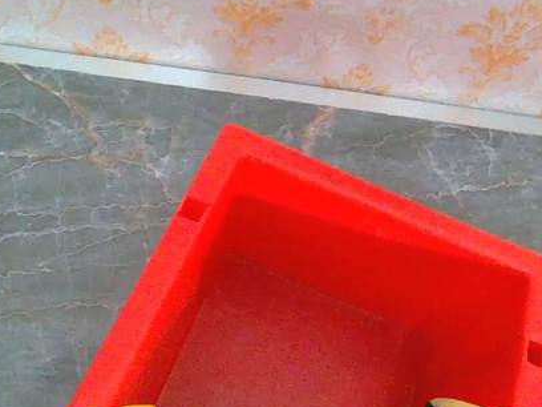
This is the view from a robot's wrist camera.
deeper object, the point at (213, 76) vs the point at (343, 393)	The point at (213, 76)
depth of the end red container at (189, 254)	5.9 inches
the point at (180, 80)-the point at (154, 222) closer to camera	The point at (154, 222)
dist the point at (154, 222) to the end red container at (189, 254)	3.6 inches
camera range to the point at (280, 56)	11.7 inches
